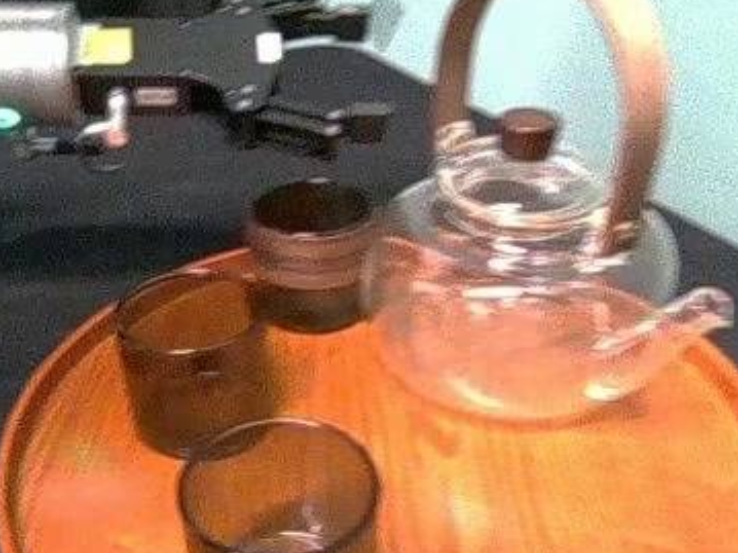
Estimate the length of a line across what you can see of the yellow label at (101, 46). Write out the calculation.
Real size ≈ 2.4 cm
Edges: (81, 46), (132, 46)
Size in pixels = 132 − 81 = 51 px
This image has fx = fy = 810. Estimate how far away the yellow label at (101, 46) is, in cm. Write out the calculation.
Distance from the camera = focal length × real size ÷ size in pixels = 810 × 2.4 ÷ 51 = 38.1 cm
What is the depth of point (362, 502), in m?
0.270
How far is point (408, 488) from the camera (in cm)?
33.6
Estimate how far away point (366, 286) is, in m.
0.380
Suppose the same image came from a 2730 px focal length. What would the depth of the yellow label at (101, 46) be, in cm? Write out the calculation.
Distance from the camera = focal length × real size ÷ size in pixels = 2730 × 2.4 ÷ 51 = 128.5 cm
